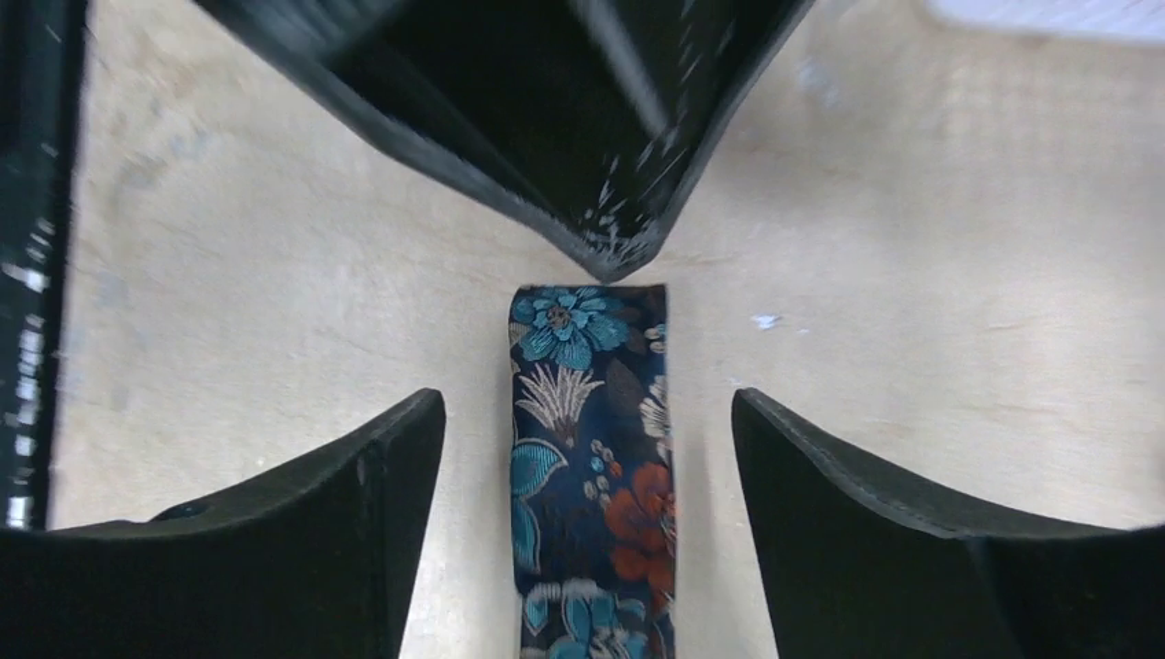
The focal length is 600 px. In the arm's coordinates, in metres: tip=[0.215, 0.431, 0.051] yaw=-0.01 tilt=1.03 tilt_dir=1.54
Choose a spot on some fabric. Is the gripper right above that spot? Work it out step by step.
Fabric: at (592, 494)
Where the gripper would land: (587, 400)
Gap right in the picture ≈ 0.001 m
Gap up in the picture ≈ -0.021 m
Picture right, in the arm's axes = (cos(yaw), sin(yaw)) = (cos(-0.01), sin(-0.01)) = (1.000, -0.010)
Picture up, in the arm's axes = (-sin(yaw), cos(yaw)) = (0.010, 1.000)
Move = gap right × picture right + gap up × picture up = 0.001 × (1.000, -0.010) + (-0.021) × (0.010, 1.000) = (0.001, -0.021) m
New position = tip + move = (0.215, 0.431) + (0.001, -0.021) = (0.216, 0.410) m
Distance to move = √(0.001² + (-0.021)²) = 0.021 m
Lined up (within 0.02 m)? 0.021 ≥ 0.02, so no
